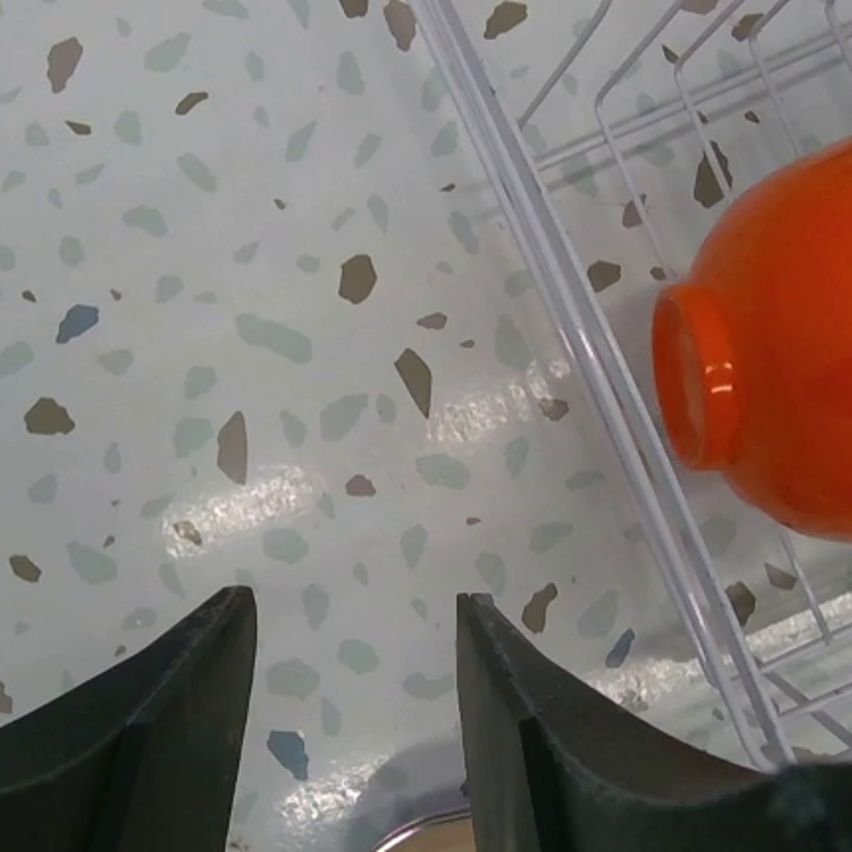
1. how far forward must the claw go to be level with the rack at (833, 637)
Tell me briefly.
Around 6.4 centimeters forward.
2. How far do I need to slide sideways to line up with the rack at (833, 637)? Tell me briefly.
For the rack at (833, 637): 17.1 centimeters to the right.
